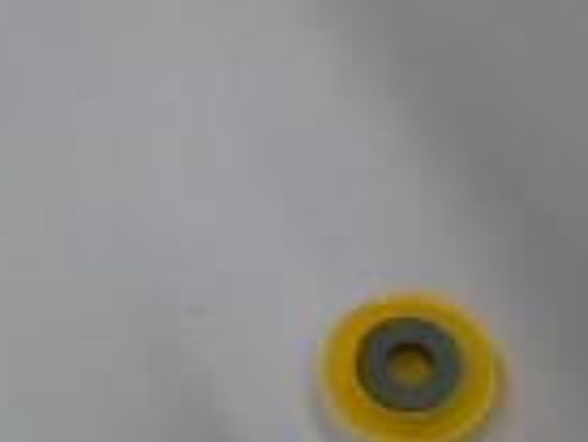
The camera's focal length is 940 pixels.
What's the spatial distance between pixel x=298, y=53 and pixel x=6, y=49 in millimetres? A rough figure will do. 66 mm.
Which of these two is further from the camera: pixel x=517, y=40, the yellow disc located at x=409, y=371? Pixel x=517, y=40.
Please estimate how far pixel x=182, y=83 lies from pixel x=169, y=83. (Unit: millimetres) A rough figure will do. 3 mm.
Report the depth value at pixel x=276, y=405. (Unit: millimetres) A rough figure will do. 160 mm.
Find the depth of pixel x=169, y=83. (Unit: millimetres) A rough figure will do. 206 mm.
